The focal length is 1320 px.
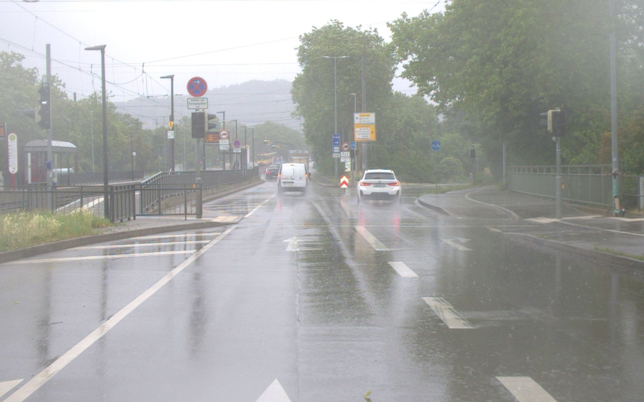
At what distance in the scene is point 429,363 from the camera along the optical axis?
10326 millimetres

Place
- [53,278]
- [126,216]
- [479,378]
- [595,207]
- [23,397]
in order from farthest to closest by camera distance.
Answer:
[595,207], [126,216], [53,278], [479,378], [23,397]

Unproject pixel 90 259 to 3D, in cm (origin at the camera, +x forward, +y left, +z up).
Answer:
(2173, 380, -96)

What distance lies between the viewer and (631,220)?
3240 centimetres

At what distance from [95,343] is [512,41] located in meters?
58.4

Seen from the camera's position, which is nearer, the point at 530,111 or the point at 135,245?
the point at 135,245

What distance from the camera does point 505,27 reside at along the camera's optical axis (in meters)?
67.6

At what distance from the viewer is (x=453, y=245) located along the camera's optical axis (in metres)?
74.7

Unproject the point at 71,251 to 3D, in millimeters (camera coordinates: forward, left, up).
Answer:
(23672, 4472, -893)

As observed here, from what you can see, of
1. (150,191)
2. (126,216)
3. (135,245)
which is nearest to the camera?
(135,245)

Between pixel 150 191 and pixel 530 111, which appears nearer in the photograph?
pixel 150 191

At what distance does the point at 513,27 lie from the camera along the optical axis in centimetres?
6604

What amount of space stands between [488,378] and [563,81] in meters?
53.3

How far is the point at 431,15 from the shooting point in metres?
67.4

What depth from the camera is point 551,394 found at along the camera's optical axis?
914 cm

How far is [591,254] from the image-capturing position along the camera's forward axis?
74.4ft

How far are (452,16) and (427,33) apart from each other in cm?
394

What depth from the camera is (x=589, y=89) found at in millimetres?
64202

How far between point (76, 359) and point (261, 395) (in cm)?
211

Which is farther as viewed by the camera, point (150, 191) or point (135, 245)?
point (150, 191)

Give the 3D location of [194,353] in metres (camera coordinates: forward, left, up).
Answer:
(37.90, 3.66, -4.34)

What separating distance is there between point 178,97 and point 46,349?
27.1 m

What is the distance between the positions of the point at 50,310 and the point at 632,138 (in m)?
27.2
